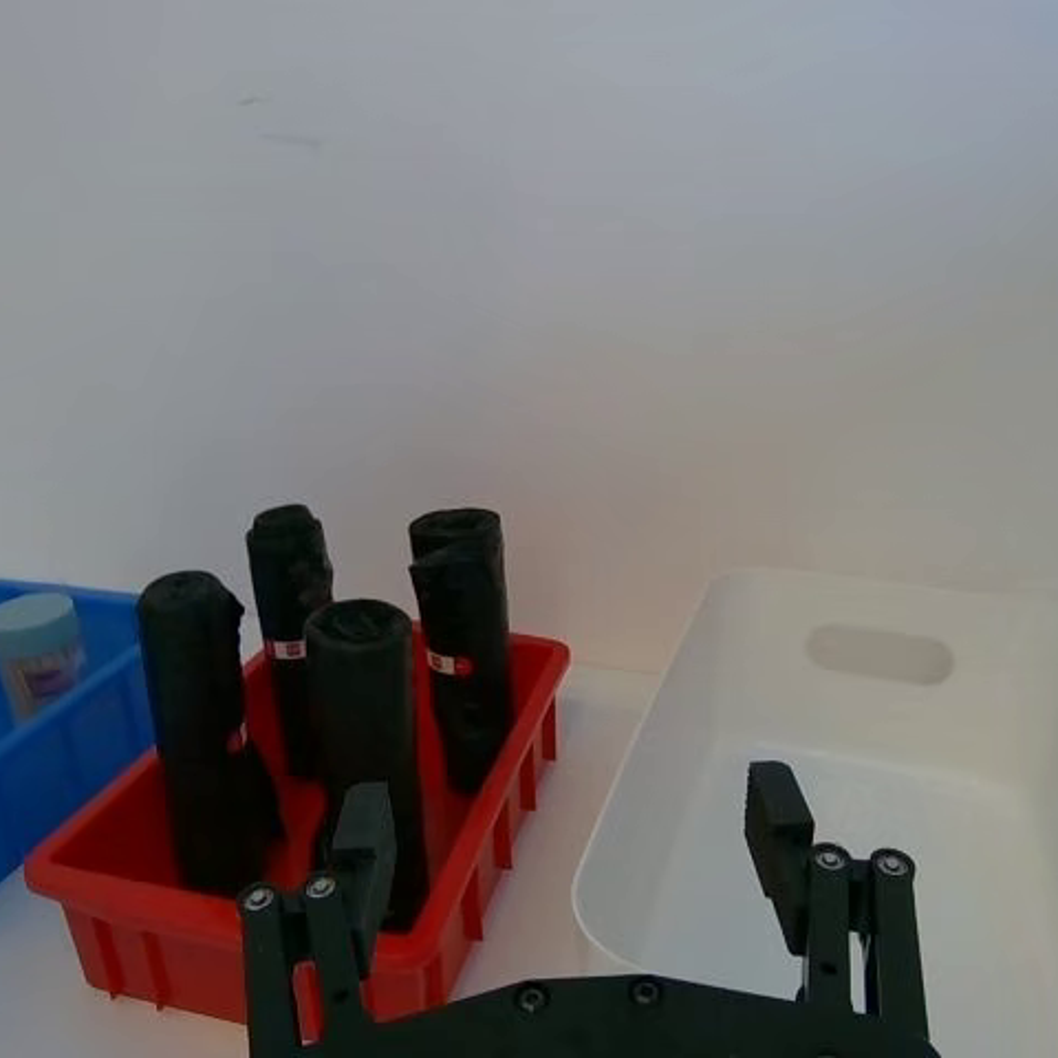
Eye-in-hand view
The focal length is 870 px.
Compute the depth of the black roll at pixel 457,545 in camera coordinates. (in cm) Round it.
Roughly 43 cm from the viewpoint.
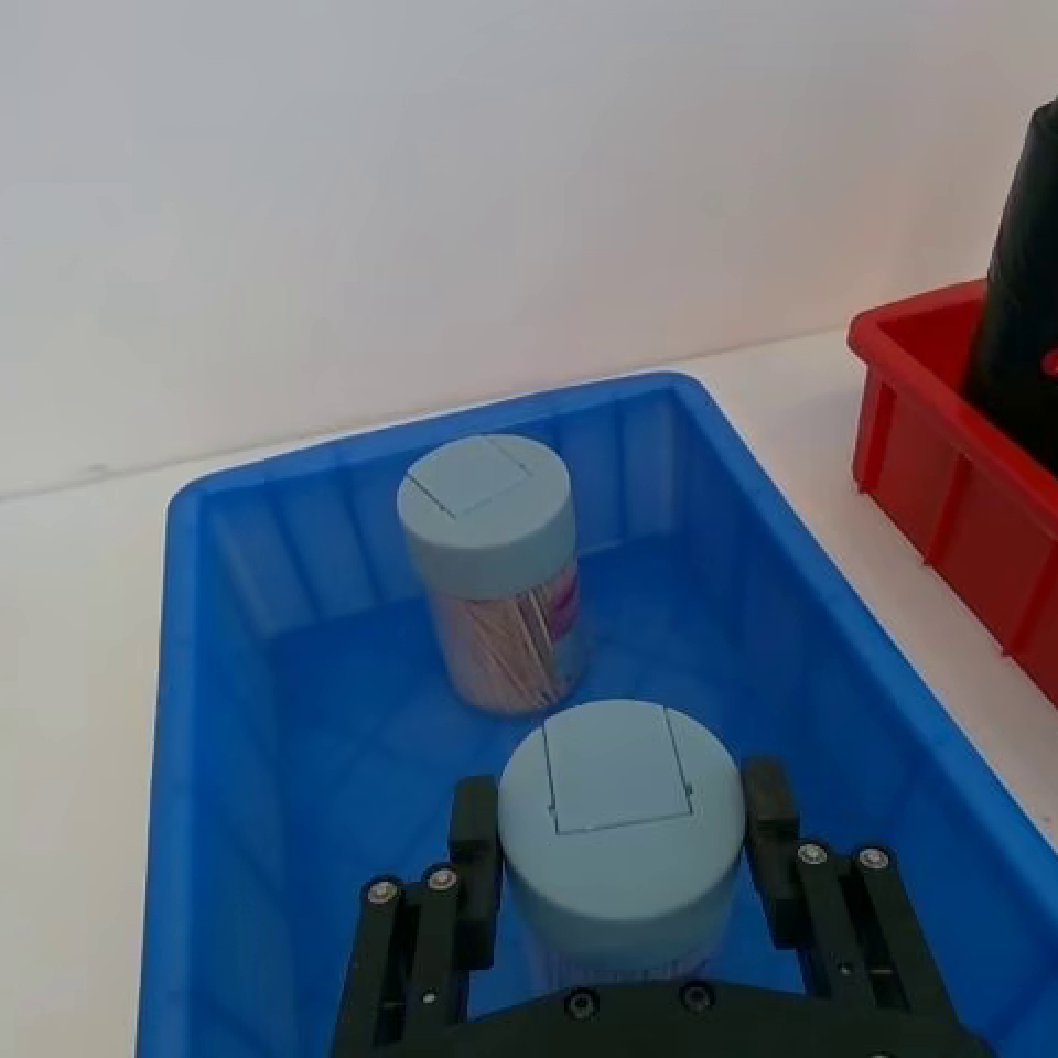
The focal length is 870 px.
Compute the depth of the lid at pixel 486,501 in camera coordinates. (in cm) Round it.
Roughly 23 cm from the viewpoint.
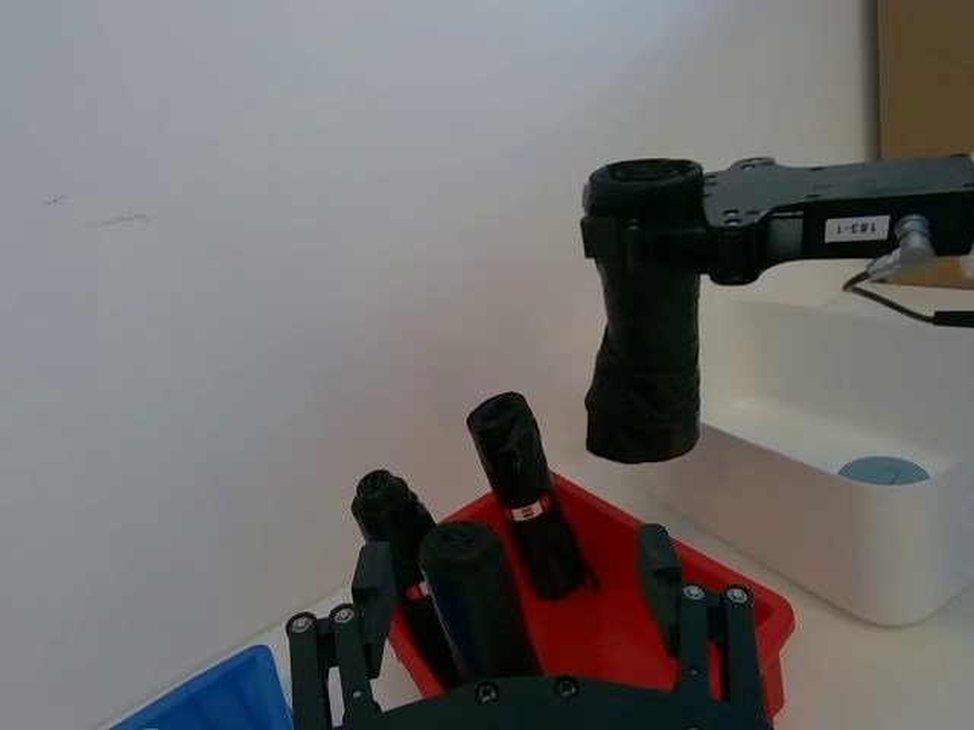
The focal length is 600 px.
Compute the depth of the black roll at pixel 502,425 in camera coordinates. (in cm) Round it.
Roughly 39 cm from the viewpoint.
